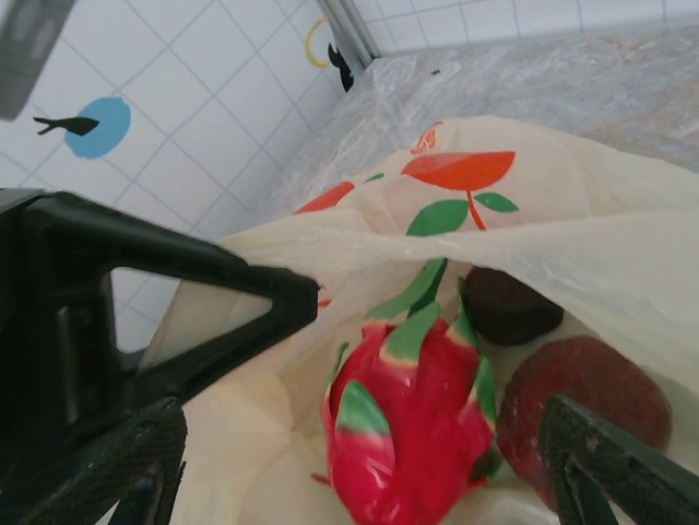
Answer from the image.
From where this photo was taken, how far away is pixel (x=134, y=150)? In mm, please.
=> Approx. 528 millimeters.
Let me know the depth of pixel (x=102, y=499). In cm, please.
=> Approx. 6.6 centimeters.
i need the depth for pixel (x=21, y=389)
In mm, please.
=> Approx. 89 millimeters.
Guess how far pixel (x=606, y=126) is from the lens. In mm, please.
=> Approx. 362 millimeters.
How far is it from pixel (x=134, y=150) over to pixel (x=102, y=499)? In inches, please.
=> Approx. 21.5 inches.
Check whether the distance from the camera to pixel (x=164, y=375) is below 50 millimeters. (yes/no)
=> No.
